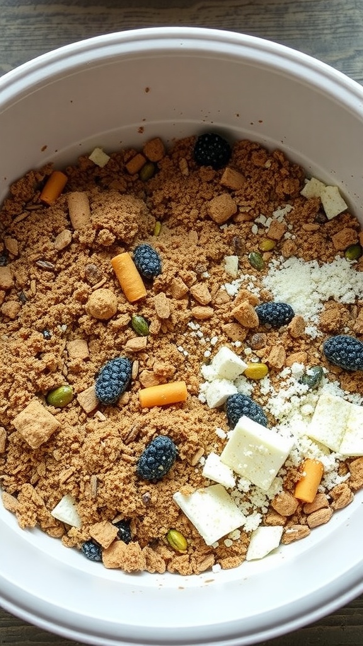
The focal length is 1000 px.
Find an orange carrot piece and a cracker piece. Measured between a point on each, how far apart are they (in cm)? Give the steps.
Orange carrot piece: pixel (128, 277), depth: about 52.0 cm
Cracker piece: pixel (35, 424), depth: about 49.7 cm
Offset in the image plane: about 8.7 cm
Depth offset = 52.0 - 49.7 = 2.3 cm
Total distance = sqrt(offset in the image plane^2 + depth offset^2) = sqrt(8.7^2 + 2.3^2) = 9.0 cm
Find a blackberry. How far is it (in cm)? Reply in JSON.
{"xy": [157, 458], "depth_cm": 49.2}
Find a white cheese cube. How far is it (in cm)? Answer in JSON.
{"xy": [256, 452], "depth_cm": 50.0}
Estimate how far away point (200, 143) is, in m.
0.539
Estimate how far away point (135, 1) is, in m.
0.576
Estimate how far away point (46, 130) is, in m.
0.527
